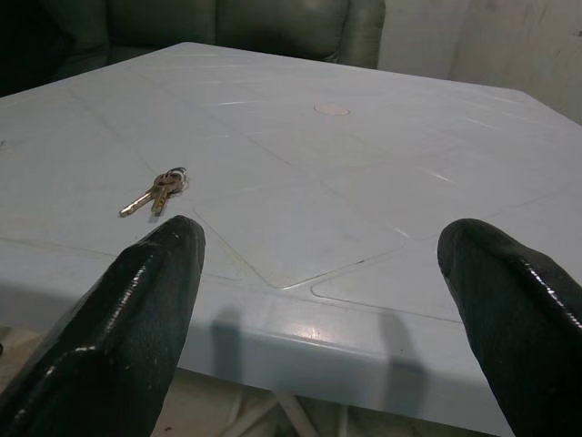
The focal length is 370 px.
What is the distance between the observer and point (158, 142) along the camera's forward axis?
36.7 centimetres

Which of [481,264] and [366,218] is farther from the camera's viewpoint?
[366,218]

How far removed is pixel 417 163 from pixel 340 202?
0.13 m

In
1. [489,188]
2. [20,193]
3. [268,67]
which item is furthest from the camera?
[268,67]

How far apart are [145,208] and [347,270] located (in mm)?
146

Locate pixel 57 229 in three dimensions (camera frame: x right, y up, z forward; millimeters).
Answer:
(-144, -9, 234)

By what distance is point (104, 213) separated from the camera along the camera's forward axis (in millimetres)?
252

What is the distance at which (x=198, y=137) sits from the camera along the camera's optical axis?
0.39m

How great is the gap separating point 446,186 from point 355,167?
0.276 feet

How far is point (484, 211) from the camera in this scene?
30.2cm

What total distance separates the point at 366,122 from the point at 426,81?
0.36 m

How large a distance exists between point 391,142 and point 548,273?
0.38 m

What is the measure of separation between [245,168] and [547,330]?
0.942ft

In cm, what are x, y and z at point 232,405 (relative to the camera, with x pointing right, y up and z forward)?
(-13.4, -46.3, 90.3)

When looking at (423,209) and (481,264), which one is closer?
(481,264)

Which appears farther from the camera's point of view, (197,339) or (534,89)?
(534,89)

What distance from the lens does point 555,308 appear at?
0.06 meters

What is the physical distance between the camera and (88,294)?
2.61 inches

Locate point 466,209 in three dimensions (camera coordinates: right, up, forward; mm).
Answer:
(147, 5, 302)

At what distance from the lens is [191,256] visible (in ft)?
0.30

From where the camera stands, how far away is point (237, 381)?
7.21 inches

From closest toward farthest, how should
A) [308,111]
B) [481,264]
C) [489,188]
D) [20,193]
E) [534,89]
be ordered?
1. [481,264]
2. [20,193]
3. [489,188]
4. [308,111]
5. [534,89]

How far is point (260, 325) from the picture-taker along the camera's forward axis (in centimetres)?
18.3
